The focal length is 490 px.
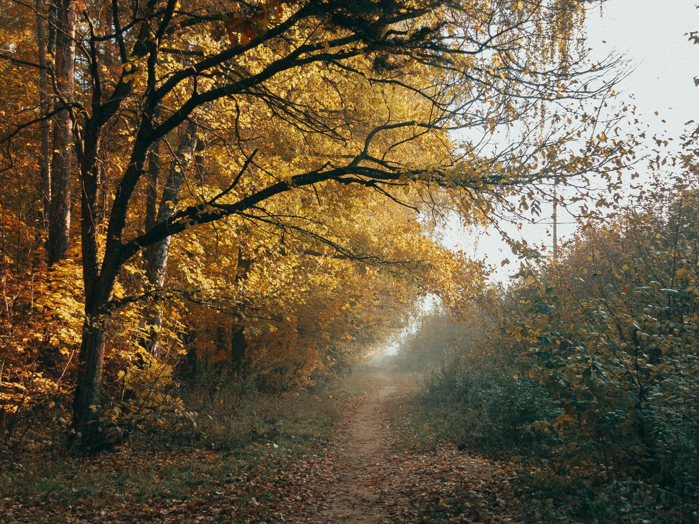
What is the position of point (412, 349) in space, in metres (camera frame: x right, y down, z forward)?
(6.74, 9.44, 53.12)

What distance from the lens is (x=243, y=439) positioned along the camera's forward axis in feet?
33.8

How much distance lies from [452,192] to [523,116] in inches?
58.7

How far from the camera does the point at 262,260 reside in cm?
1269

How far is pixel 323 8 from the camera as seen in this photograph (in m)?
5.62

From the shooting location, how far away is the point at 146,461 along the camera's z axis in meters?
8.46

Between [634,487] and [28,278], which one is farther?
[28,278]

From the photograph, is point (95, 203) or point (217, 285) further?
point (217, 285)

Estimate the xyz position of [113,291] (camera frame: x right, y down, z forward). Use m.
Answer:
(-4.44, 0.55, 9.16)

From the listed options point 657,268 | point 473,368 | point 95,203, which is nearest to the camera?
point 657,268

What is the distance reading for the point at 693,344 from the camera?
6011mm

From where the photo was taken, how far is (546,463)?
7.72 metres

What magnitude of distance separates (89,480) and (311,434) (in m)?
6.00

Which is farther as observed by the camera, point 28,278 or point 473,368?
point 473,368

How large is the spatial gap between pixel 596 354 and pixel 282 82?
687cm

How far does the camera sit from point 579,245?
51.7 feet

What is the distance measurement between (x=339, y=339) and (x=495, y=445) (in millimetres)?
12240

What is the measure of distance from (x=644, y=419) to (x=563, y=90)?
13.7 feet

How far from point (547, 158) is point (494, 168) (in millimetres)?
623

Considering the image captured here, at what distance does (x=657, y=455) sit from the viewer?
6.00m

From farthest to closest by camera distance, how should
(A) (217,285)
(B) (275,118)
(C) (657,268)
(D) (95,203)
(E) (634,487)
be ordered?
(A) (217,285)
(B) (275,118)
(D) (95,203)
(C) (657,268)
(E) (634,487)

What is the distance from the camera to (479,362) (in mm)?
16072

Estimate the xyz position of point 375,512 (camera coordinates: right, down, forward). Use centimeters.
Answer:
(35, 334, 655)
